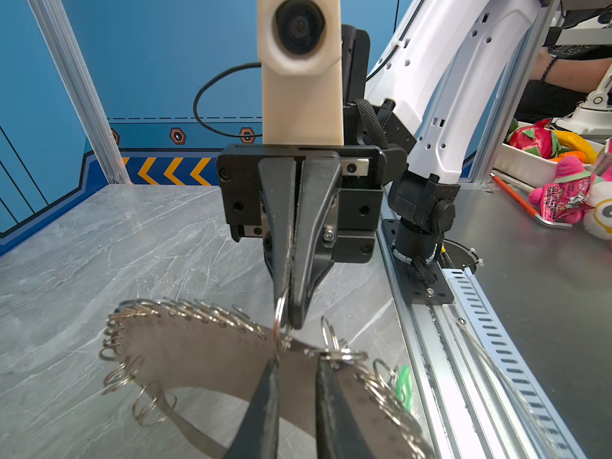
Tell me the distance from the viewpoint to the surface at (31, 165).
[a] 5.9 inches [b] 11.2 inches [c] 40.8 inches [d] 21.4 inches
[d] 21.4 inches

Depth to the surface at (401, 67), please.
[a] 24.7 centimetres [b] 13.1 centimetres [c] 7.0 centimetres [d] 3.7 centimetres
[a] 24.7 centimetres

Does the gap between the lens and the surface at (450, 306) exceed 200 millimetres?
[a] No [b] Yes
[b] Yes

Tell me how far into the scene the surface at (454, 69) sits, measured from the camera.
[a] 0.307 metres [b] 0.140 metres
[a] 0.307 metres

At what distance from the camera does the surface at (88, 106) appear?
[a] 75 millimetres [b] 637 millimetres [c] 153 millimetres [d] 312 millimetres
[b] 637 millimetres

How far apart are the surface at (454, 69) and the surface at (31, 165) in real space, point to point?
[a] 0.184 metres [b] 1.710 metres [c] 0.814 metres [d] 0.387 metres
[c] 0.814 metres

